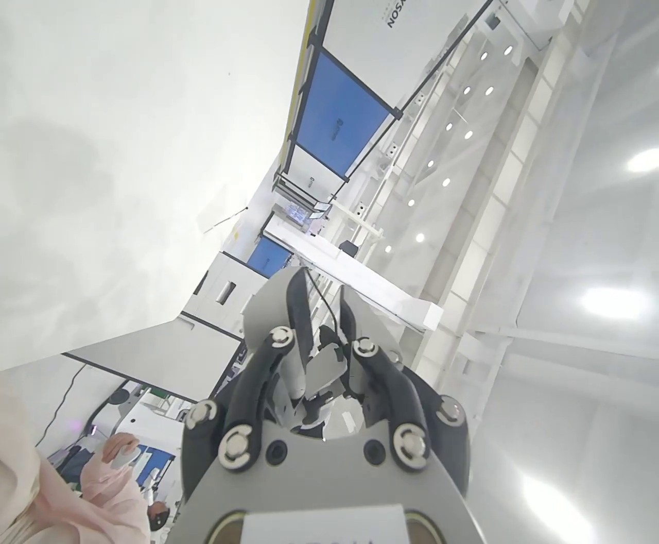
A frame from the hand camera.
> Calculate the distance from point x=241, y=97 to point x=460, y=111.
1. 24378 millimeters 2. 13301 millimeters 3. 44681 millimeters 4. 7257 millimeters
4
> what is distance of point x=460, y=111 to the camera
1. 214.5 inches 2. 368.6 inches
1
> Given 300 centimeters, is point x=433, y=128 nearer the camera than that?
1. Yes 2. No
2
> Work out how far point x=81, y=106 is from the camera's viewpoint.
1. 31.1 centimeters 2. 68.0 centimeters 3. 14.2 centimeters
3
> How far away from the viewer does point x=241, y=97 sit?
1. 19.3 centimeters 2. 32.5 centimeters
2
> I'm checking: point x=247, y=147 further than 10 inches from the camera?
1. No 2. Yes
2
